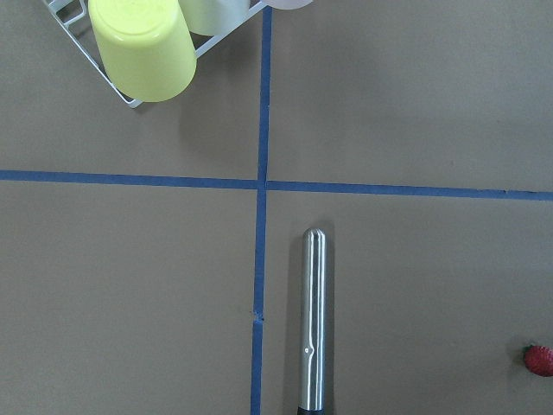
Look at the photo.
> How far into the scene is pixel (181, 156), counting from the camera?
411 mm
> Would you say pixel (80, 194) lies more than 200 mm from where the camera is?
yes
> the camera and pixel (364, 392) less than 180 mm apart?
no
